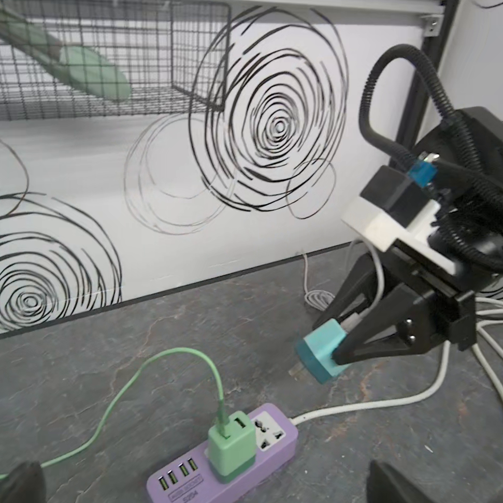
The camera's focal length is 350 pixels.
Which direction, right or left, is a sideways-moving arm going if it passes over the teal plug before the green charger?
left
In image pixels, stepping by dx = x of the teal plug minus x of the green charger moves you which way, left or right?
right
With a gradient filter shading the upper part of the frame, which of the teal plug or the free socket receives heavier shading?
the teal plug
